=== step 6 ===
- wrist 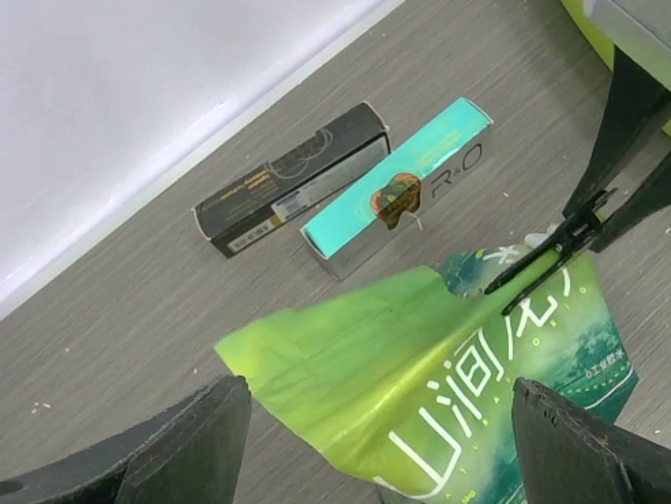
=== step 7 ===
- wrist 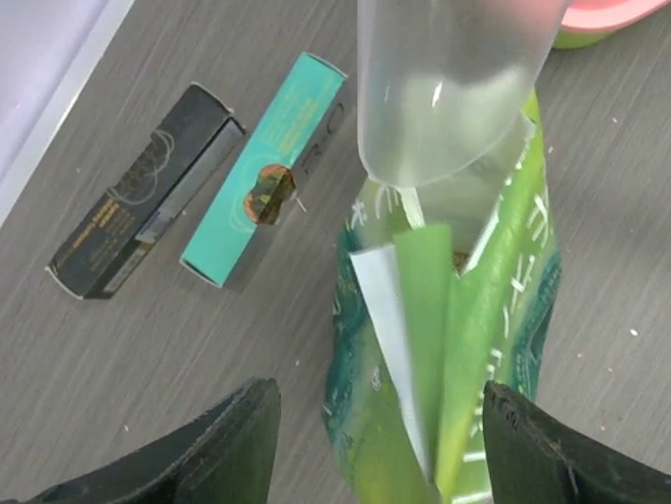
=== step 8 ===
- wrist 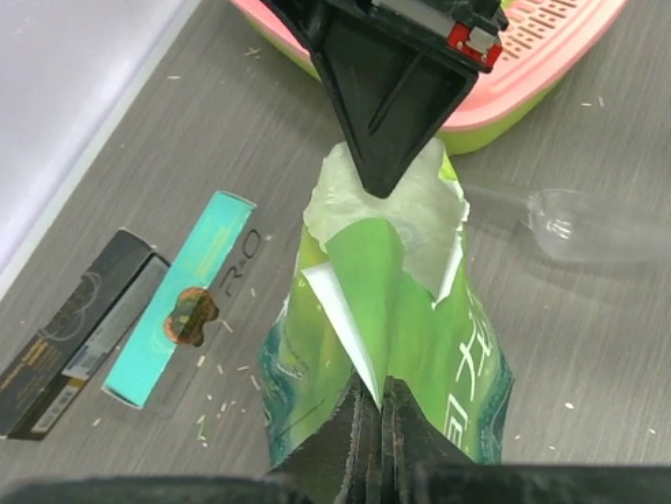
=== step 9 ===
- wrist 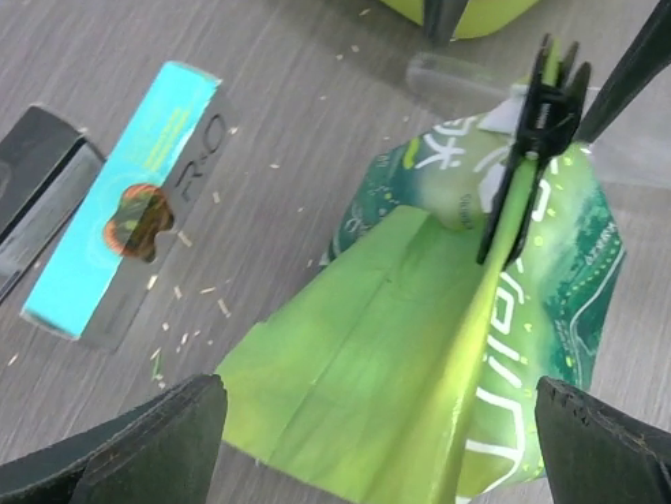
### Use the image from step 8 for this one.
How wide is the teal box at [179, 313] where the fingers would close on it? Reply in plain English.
Width-wise, the teal box at [179, 313] comes in at 56 mm.

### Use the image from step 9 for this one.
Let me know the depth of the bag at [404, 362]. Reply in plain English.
The z-distance from the camera to the bag at [404, 362] is 193 mm.

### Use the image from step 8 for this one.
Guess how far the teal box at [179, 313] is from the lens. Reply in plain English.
The teal box at [179, 313] lies at roughly 424 mm from the camera.

